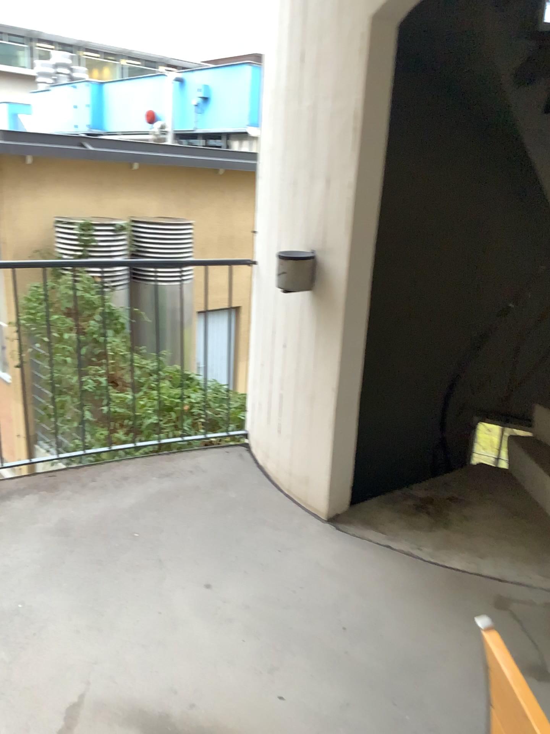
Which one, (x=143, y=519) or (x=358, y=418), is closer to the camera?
(x=143, y=519)

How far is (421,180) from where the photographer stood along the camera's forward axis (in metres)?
4.56

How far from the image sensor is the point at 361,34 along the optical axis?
214 centimetres

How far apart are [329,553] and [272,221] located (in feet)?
4.85

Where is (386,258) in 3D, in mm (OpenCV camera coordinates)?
(872, -779, 4707)

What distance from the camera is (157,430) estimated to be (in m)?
3.23

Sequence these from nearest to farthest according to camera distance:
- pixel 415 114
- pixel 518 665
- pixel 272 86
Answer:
pixel 518 665, pixel 272 86, pixel 415 114

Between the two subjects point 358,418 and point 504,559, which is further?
point 358,418

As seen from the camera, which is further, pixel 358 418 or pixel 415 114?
pixel 358 418

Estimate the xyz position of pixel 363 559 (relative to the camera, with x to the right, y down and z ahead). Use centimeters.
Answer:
(36, 81, 246)

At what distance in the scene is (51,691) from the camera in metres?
1.74

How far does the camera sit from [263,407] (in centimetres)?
303

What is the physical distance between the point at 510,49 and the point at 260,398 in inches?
95.0

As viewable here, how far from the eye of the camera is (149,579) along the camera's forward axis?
7.33ft

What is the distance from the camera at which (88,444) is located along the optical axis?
3.07m

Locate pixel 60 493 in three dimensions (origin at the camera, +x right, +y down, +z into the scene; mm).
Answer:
(-975, 612, 2777)

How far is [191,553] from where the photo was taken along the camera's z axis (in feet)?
7.89

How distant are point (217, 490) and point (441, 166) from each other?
303 centimetres

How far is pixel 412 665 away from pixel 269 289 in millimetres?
1686

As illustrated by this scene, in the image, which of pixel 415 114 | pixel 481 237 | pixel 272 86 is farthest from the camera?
pixel 481 237

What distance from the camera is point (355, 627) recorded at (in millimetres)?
2070

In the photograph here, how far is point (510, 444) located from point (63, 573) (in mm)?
2308

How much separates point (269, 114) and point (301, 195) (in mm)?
509
